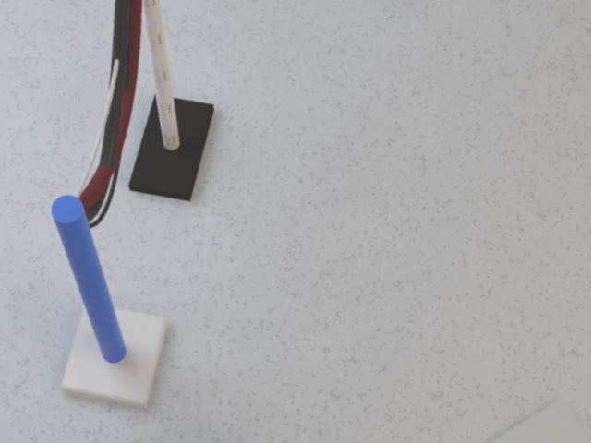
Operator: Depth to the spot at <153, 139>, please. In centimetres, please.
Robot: about 122.6 cm
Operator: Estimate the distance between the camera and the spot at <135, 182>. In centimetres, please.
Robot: about 120.5 cm
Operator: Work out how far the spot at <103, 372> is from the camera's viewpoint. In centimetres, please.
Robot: about 112.0 cm
